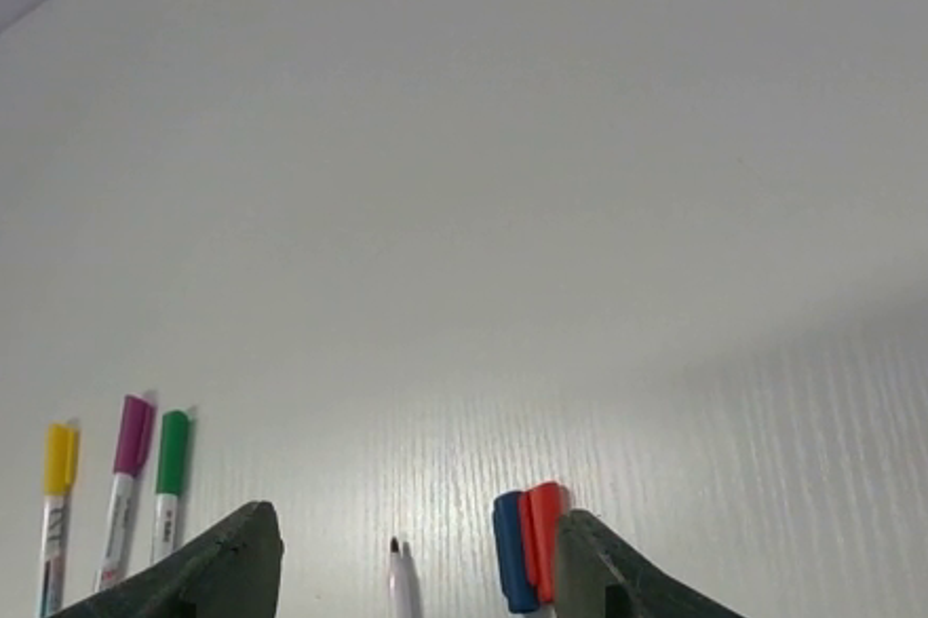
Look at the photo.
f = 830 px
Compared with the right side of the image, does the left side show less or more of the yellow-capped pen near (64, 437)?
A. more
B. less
A.
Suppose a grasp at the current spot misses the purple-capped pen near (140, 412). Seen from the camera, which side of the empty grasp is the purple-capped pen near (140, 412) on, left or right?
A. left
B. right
A.
